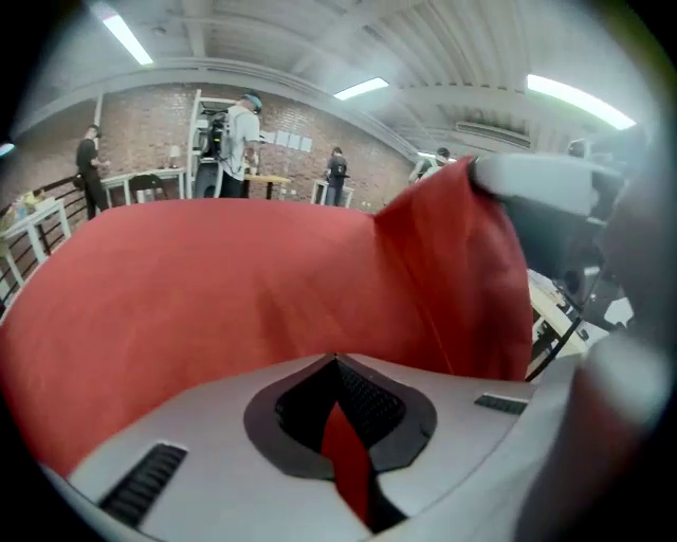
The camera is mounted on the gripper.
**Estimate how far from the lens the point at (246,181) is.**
1.67 m

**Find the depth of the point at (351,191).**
3.86 m

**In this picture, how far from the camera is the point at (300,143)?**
2.93 m

